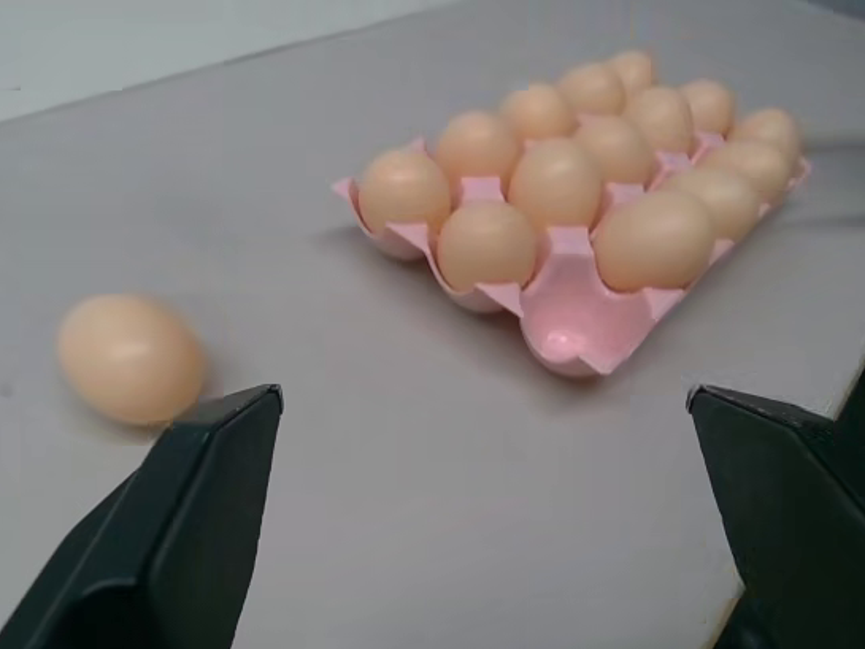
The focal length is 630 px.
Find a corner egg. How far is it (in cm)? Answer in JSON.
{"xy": [556, 188], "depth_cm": 24.8}
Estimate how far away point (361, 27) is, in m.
0.428
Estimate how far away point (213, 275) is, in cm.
24.7
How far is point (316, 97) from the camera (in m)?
0.353
